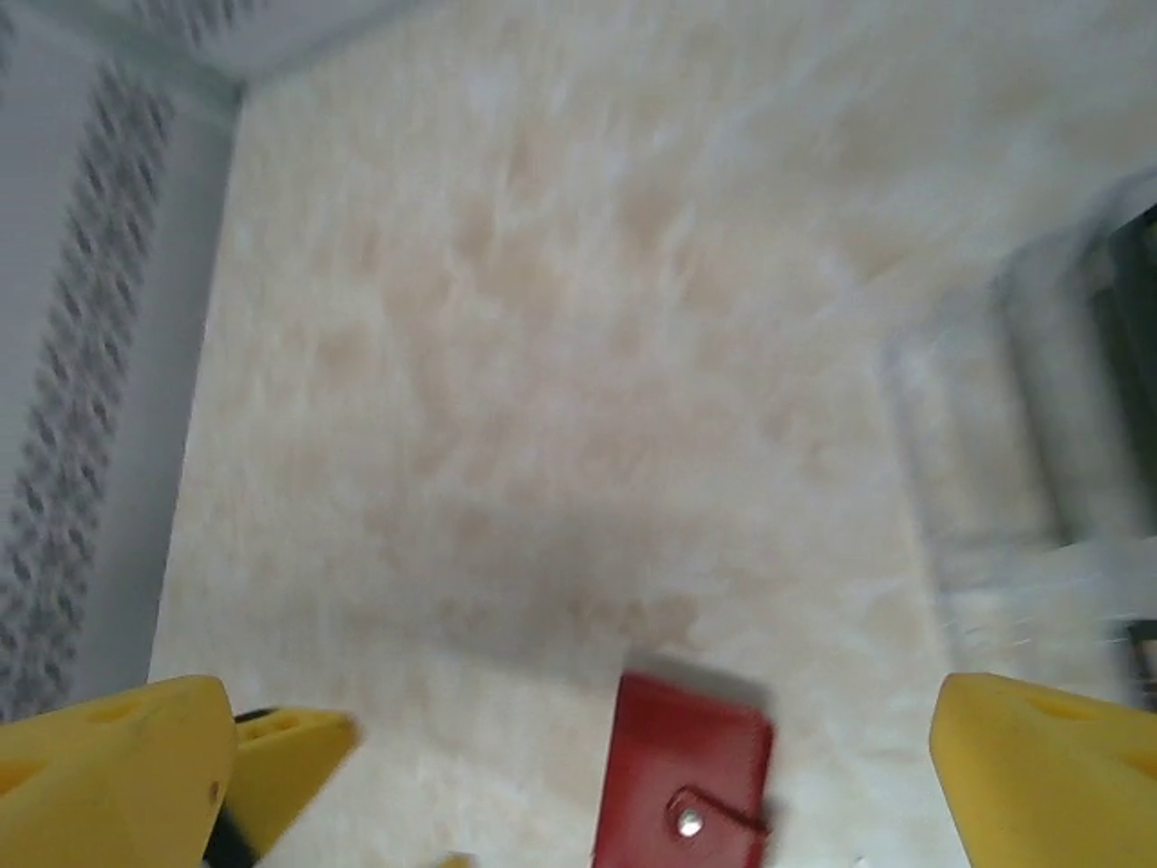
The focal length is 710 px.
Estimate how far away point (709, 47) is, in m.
0.382
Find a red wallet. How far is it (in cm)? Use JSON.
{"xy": [689, 760], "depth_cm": 31.4}
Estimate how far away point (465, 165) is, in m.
0.485
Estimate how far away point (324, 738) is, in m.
0.295
